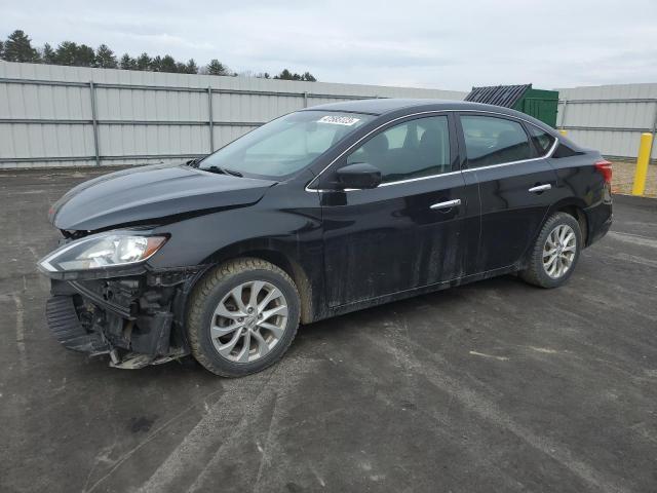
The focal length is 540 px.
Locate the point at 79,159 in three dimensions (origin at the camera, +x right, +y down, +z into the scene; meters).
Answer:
(-6.83, -2.38, 14.95)

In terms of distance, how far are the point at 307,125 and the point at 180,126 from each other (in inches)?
513

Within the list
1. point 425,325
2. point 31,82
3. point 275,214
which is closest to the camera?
point 275,214

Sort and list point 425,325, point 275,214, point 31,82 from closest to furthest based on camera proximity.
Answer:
1. point 275,214
2. point 425,325
3. point 31,82

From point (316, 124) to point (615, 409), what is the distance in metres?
2.71

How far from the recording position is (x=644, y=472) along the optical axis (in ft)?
8.16

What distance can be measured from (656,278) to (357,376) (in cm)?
380

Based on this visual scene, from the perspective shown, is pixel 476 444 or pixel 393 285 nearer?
pixel 476 444

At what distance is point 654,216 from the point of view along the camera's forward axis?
29.6ft

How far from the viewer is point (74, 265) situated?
9.50ft

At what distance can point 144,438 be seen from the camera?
2.71 metres

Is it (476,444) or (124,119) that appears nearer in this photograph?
(476,444)

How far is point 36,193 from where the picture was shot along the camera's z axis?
10.3 m

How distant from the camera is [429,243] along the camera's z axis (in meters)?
3.97

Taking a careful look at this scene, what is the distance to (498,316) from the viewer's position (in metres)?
4.37

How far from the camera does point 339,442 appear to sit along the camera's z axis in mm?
2680

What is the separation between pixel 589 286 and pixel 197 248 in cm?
390

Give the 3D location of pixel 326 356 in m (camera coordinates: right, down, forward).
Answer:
(-0.01, 0.73, 3.62)

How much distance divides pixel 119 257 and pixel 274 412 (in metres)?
1.17

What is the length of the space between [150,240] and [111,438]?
102 cm

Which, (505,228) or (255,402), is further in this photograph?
(505,228)

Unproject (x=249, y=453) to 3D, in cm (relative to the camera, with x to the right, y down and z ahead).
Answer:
(-37, 98, 259)

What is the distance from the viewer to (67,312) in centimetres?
323
